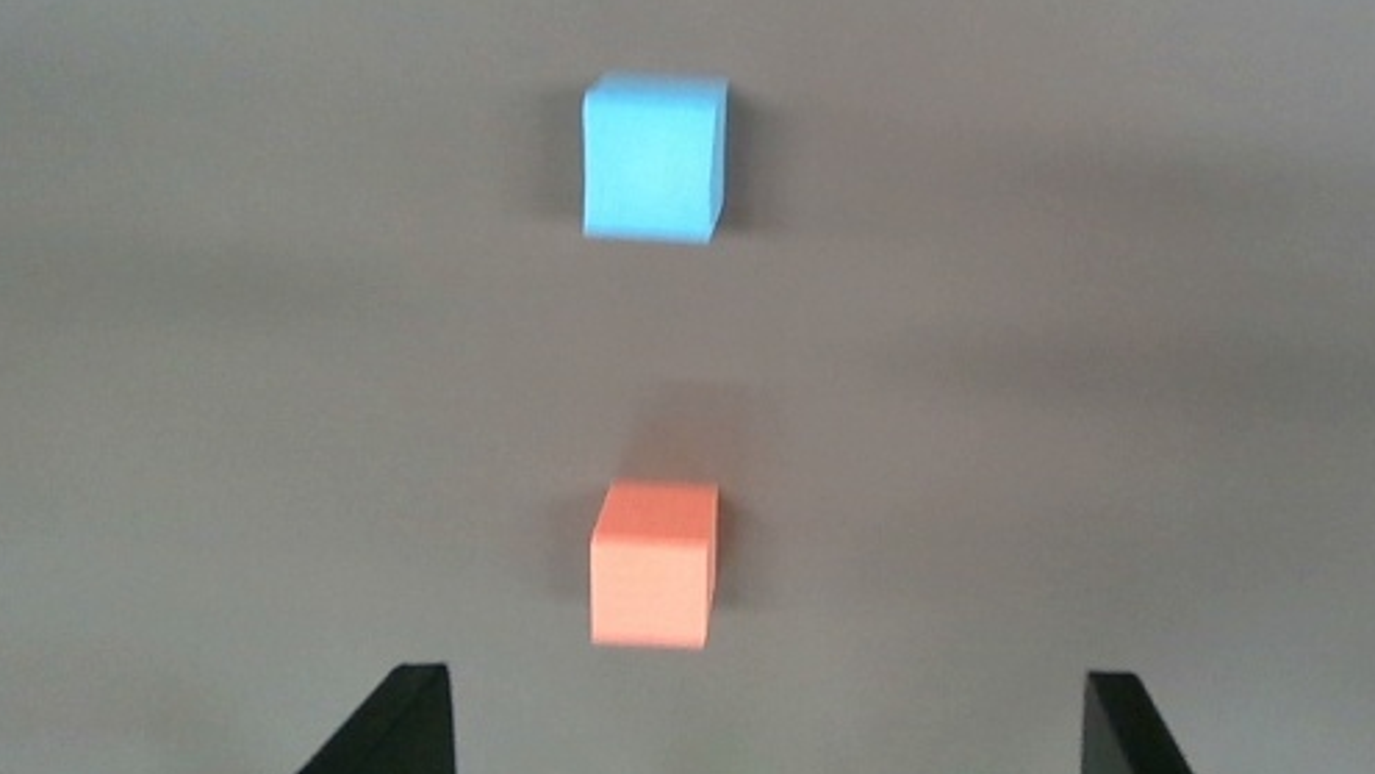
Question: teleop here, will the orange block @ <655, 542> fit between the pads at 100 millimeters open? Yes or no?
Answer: yes

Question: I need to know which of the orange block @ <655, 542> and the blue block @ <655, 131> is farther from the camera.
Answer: My answer is the orange block.

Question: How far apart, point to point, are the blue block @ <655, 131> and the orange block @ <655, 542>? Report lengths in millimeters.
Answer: It comes to 216 millimeters.

